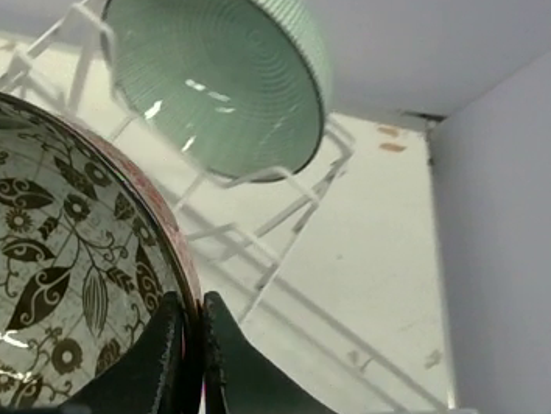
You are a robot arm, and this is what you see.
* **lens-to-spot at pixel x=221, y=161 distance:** 30.8 cm.
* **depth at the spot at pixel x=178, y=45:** 28.0 cm.
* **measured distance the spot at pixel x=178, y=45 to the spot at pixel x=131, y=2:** 3.1 cm.
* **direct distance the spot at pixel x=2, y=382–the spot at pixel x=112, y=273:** 4.9 cm.
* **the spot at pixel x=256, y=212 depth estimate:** 57.8 cm.
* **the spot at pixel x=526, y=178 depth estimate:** 64.1 cm.
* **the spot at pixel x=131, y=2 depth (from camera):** 25.8 cm.
